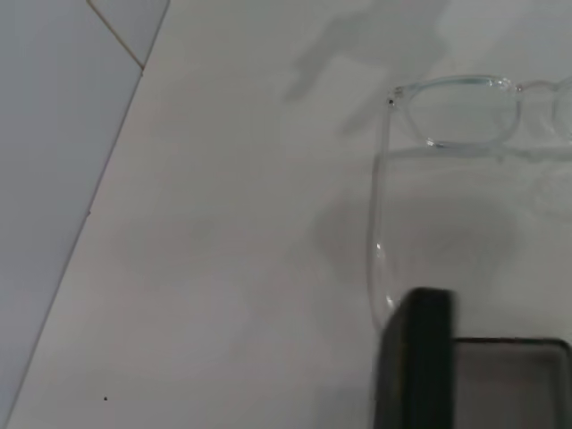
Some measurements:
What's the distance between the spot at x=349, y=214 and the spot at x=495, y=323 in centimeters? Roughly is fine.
10 centimeters.
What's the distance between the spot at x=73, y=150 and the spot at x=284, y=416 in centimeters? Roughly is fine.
24 centimeters.
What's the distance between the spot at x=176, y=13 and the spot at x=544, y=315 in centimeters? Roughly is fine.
39 centimeters.
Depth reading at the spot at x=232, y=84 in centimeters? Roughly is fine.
42 centimeters.
